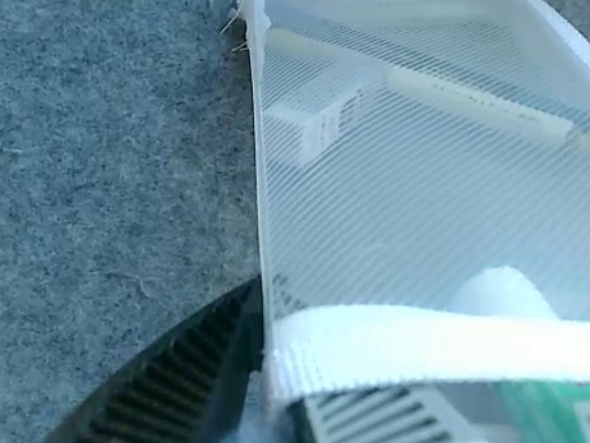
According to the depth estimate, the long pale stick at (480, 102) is 24.3 centimeters from the camera.
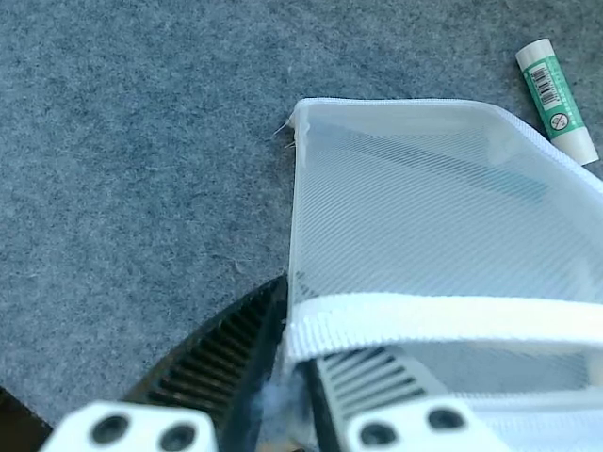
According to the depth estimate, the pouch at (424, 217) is 25.9 centimeters from the camera.
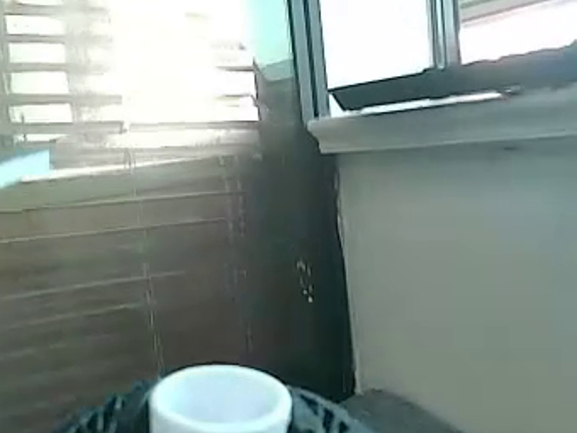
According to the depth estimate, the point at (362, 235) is 70.2 centimeters from the camera.
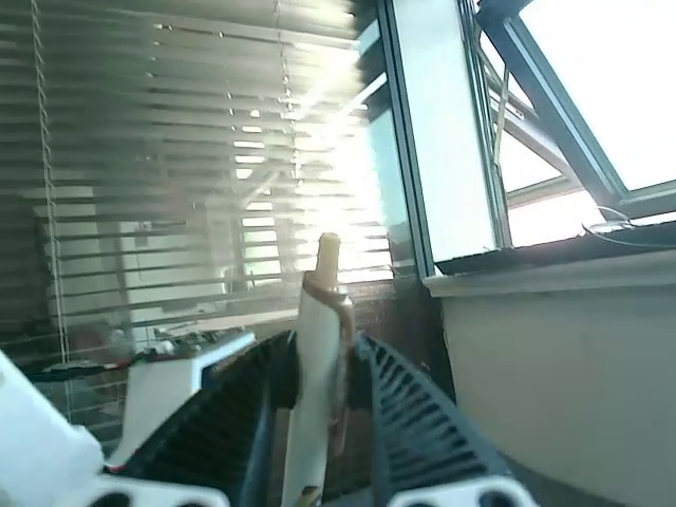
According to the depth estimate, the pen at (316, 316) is 11.6 centimeters from the camera.
